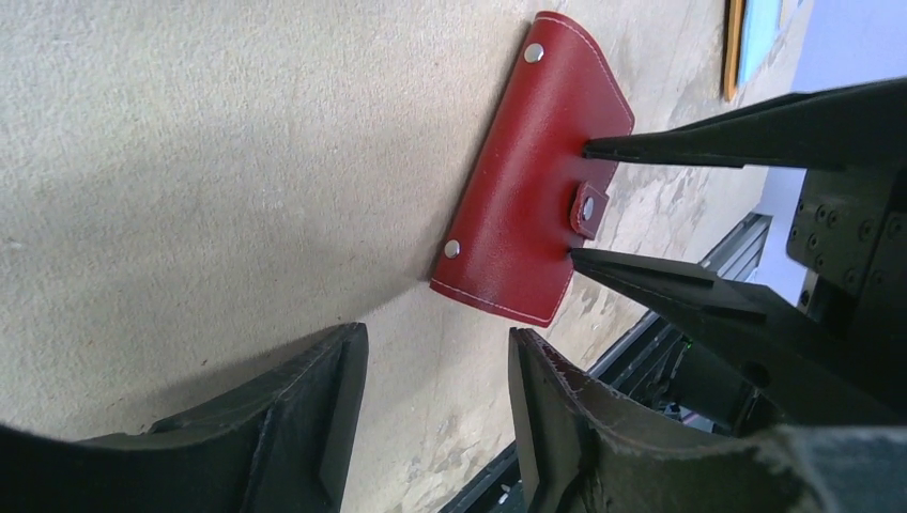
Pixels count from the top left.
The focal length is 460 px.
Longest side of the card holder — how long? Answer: 10.6 centimeters.
